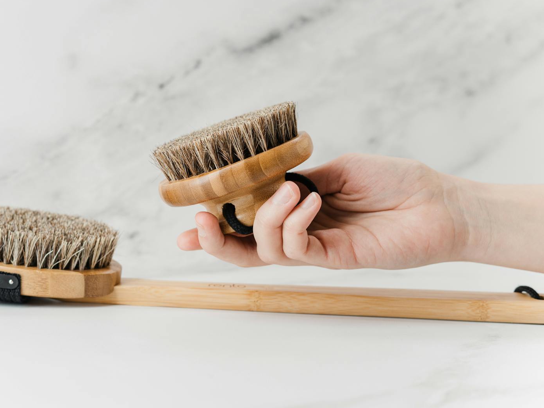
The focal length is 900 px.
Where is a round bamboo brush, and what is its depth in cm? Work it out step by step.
Location: (234, 164)
Edges: (160, 193), (309, 136)
Apparent span = √((309 - 160)² + (193 - 136)²) = 160 px
True span ≈ 7.8 cm
Depth = focal length × true span / apparent span = 900 × 7.8 / 160 = 43.9 cm
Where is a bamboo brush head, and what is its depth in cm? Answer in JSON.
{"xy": [17, 248], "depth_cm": 50.4}
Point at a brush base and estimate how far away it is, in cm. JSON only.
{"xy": [26, 274], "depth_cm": 50.3}
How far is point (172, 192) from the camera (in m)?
0.451
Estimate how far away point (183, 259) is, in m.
0.654
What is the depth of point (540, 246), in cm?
50.1
